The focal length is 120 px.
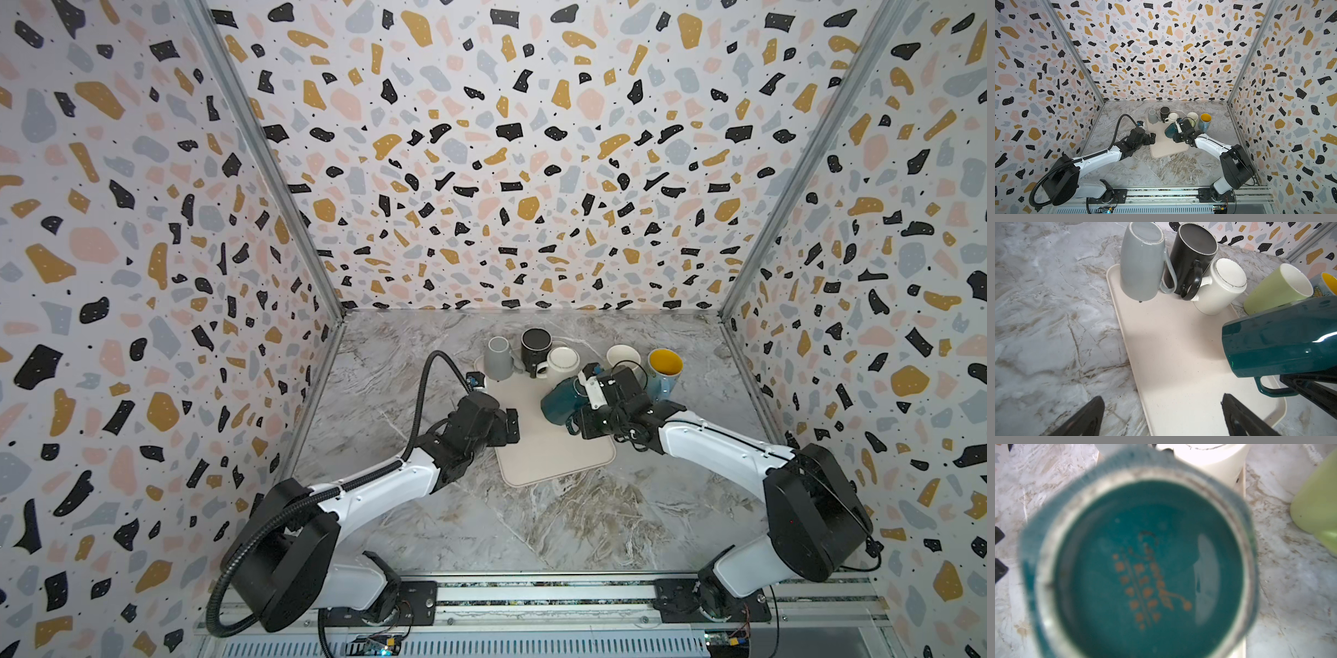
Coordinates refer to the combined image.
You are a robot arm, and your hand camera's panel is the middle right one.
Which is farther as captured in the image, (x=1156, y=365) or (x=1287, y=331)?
(x=1156, y=365)

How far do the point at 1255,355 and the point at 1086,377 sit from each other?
0.231m

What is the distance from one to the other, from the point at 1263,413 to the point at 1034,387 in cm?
37.5

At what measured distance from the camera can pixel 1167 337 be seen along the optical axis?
231mm

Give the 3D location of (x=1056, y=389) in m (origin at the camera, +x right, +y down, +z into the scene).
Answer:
(-0.147, 0.070, 0.163)

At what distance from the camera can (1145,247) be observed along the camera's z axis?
16.4 cm

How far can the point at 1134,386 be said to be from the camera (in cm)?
18.8

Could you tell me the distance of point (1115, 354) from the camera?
0.198m

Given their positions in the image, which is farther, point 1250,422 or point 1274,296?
point 1274,296

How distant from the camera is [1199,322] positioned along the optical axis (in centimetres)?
26.5

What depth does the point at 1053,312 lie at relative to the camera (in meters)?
0.198

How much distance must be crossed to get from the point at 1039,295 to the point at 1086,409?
22.9 centimetres

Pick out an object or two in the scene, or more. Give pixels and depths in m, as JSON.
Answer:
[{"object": "upside-down white ceramic mug", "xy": [1220, 285], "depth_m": 0.212}, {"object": "teal glazed ceramic mug", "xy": [1280, 341], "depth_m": 0.130}, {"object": "flat beige rectangular tray", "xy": [1170, 351], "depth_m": 0.223}, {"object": "upright pale green mug", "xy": [1278, 288], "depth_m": 0.243}]

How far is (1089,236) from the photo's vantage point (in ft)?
0.913

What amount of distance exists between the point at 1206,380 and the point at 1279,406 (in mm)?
169

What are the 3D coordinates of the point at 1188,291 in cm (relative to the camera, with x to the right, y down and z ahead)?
(4.8, -7.7, 23.4)

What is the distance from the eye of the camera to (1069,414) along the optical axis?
15.7 cm

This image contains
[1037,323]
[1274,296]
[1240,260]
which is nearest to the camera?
[1037,323]
